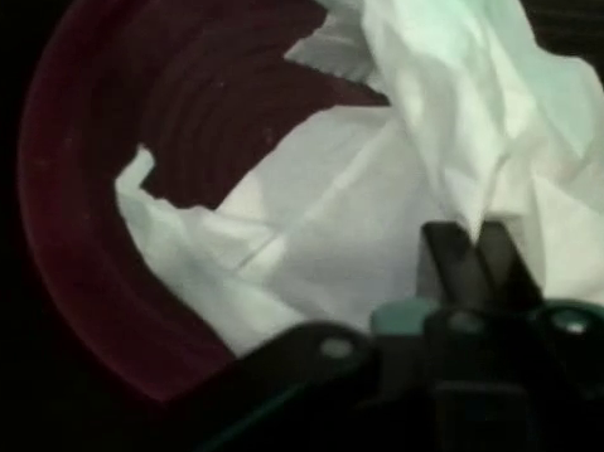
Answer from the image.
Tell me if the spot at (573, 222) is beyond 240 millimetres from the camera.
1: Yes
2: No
2: No
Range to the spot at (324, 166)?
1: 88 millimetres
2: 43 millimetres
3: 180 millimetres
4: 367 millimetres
3: 180 millimetres
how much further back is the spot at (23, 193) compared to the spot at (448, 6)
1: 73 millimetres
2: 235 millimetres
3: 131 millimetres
3: 131 millimetres
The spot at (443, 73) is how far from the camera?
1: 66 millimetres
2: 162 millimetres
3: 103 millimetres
2: 162 millimetres
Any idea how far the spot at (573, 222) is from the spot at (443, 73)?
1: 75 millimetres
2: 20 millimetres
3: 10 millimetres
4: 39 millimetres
4: 39 millimetres
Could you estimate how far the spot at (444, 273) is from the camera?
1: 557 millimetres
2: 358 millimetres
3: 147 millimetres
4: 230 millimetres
3: 147 millimetres
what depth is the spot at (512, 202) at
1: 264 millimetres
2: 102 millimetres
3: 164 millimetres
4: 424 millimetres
3: 164 millimetres
